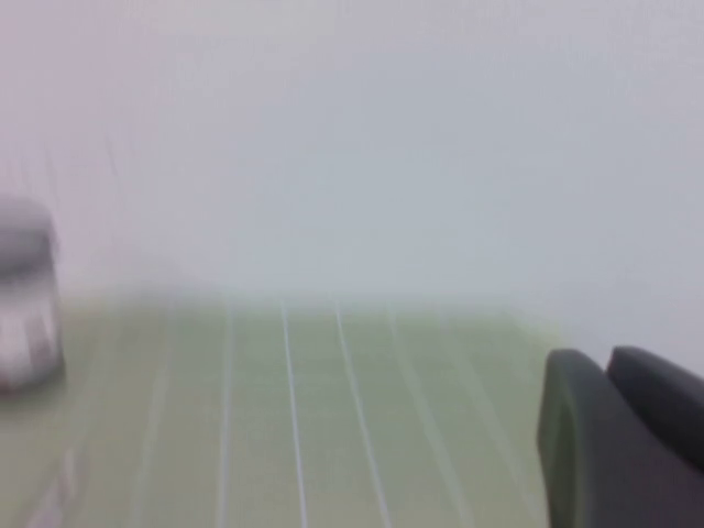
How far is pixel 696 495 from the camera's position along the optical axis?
0.070 meters

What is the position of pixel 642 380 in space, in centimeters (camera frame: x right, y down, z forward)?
(4.5, 1.6, 10.1)

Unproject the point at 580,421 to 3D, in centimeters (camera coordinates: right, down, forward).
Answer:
(3.5, 2.2, 9.8)

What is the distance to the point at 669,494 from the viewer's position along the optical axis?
0.230 ft

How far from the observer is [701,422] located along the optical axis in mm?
88

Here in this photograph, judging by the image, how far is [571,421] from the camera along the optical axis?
0.105 meters

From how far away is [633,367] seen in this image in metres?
0.106

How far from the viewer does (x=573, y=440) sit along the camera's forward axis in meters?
0.102

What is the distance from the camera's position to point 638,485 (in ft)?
0.237

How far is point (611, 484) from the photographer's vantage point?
0.073 metres

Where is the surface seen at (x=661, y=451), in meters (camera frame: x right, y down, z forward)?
(0.039, 0.022, 0.081)

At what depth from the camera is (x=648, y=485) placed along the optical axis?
7.2 centimetres
